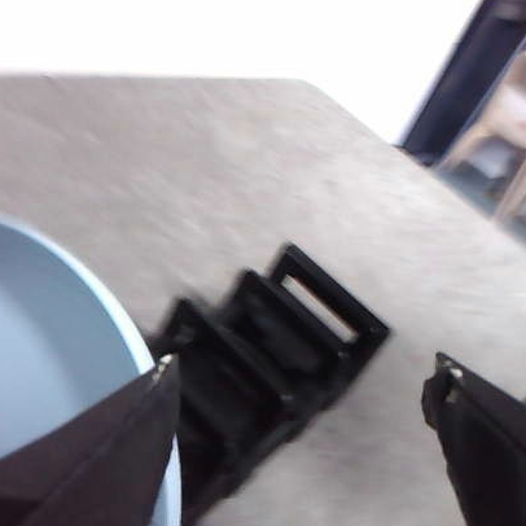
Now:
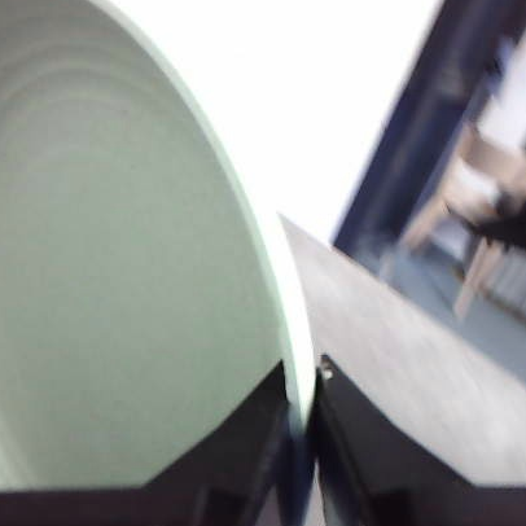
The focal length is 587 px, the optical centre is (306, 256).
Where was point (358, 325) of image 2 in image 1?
[448, 238]
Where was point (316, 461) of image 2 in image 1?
on the gripper
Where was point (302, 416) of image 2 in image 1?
moved
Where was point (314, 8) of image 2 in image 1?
out of view
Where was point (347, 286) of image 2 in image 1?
[435, 203]
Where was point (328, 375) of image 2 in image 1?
on the gripper
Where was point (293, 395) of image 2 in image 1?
moved
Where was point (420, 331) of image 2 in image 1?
[498, 246]
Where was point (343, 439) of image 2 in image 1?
on the gripper
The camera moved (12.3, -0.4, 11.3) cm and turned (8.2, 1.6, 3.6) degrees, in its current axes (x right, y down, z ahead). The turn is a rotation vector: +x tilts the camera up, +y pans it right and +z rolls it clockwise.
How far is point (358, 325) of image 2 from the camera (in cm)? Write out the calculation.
Same point in image 1: (448, 238)
Lens distortion: small
Corrected for the turn = (448, 238) rotated by (-8.2, -1.6, -3.6) degrees = (433, 314)
Disparity in x = 433 - 358 = 75 px
Pixels from centre = 433 - 306 = 127 px
Depth = (focal length * move right - pixels from centre * move ahead) / disparity = (587 * 12.3 - 127 * 11.3) / 75 = (7220.1 - 1435.1) / 75 = 5785 / 75 = 77.1 cm
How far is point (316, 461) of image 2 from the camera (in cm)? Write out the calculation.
Same point in image 1: it moves with the camera, so can't triangulate
Depth by eye ~ 11.6 cm
